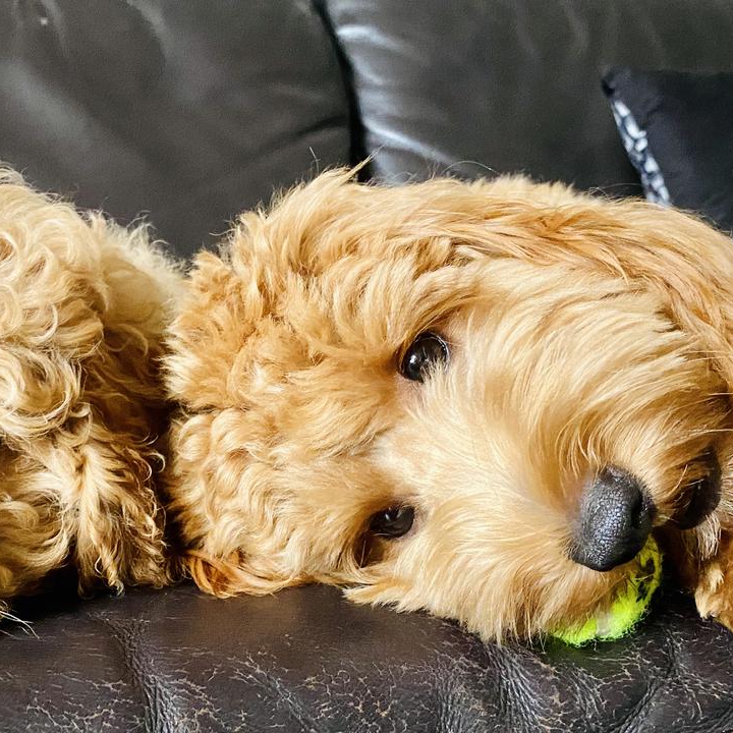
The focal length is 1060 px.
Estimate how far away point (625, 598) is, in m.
0.29
